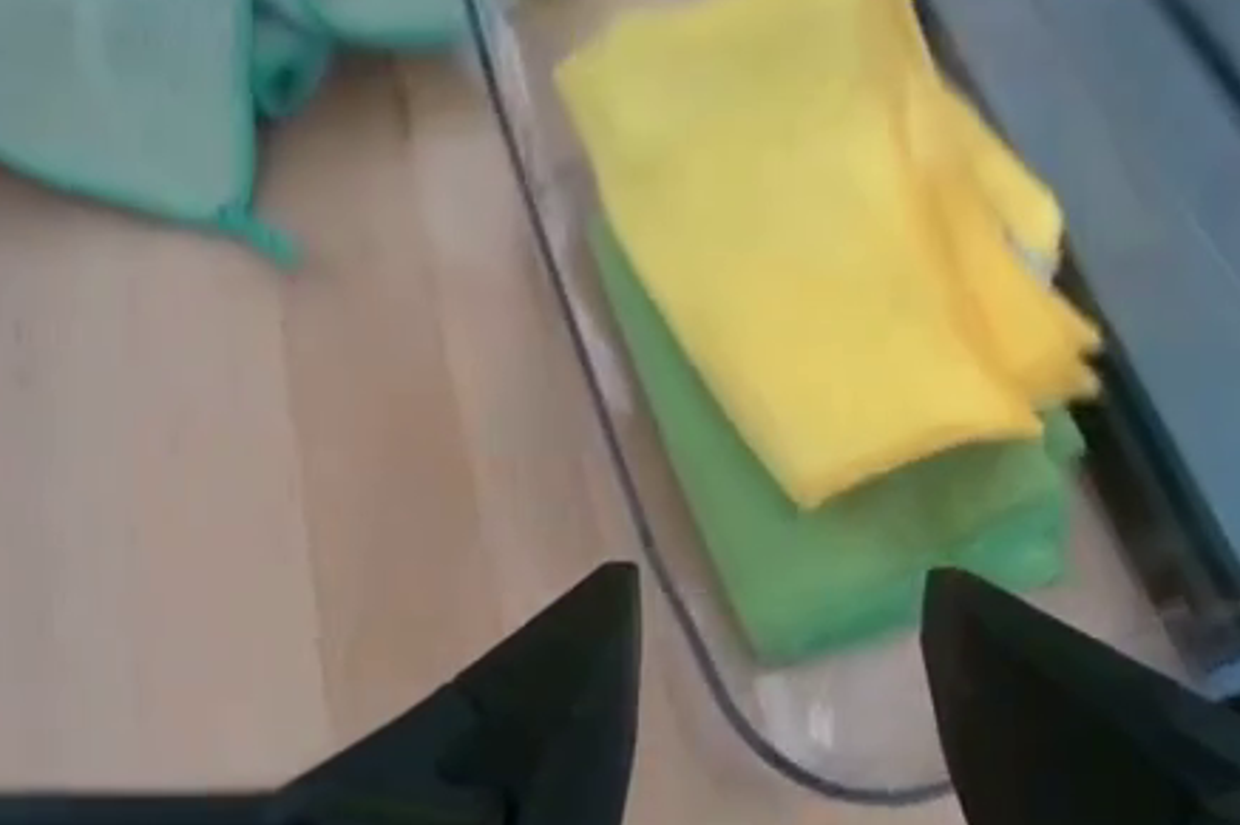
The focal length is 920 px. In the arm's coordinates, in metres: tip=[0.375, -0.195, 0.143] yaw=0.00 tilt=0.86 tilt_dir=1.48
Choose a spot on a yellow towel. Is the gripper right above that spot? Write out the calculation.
Yellow towel: at (815, 194)
Going straight down, the gripper lands at: (681, 809)
Error right in the image ≈ 0.030 m
Error up in the image ≈ 0.155 m
Image right, in the arm's axes = (cos(yaw), sin(yaw)) = (cos(0.00), sin(0.00)) = (1.000, 0.000)
Image up, in the arm's axes = (-sin(yaw), cos(yaw)) = (0.000, 1.000)
Move = error right × image right + error up × image up = 0.030 × (1.000, 0.000) + 0.155 × (0.000, 1.000) = (0.030, 0.155) m
New position = tip + move = (0.375, -0.195) + (0.030, 0.155) = (0.405, -0.040) m
Distance to move = √(0.030² + 0.155²) = 0.158 m
Lined up (within 0.02 m)? 0.158 ≥ 0.02, so no
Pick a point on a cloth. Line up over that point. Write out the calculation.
Cloth: at (815, 568)
Going straight down, the gripper lands at: (681, 809)
Error right in the image ≈ 0.031 m
Error up in the image ≈ 0.055 m
Image right, in the arm's axes = (cos(yaw), sin(yaw)) = (cos(0.00), sin(0.00)) = (1.000, 0.000)
Image up, in the arm's axes = (-sin(yaw), cos(yaw)) = (0.000, 1.000)
Move = error right × image right + error up × image up = 0.031 × (1.000, 0.000) + 0.055 × (0.000, 1.000) = (0.031, 0.055) m
New position = tip + move = (0.375, -0.195) + (0.031, 0.055) = (0.406, -0.140) m
Distance to move = √(0.031² + 0.055²) = 0.063 m
Lined up already (within 0.02 m)? 0.063 ≥ 0.02, so no
